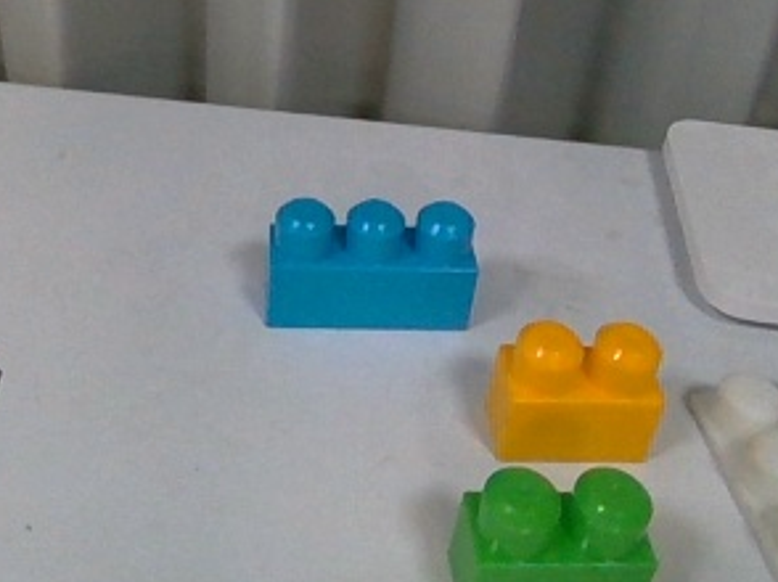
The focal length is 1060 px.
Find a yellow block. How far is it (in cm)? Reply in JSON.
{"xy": [583, 392], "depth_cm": 42.5}
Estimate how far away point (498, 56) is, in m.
0.69
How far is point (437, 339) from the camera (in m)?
0.51
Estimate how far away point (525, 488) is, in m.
0.36
